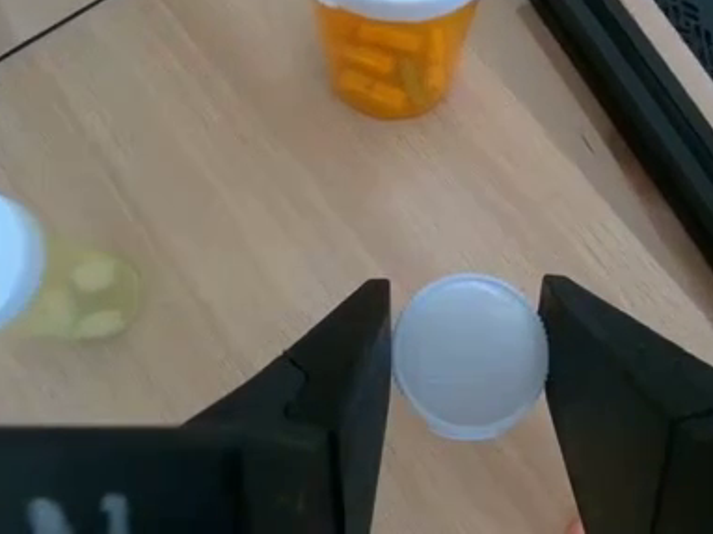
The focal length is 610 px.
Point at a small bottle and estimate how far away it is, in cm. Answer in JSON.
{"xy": [466, 356], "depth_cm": 10.0}
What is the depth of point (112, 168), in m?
0.171
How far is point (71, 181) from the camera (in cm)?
17.0
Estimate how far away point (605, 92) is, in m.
0.229
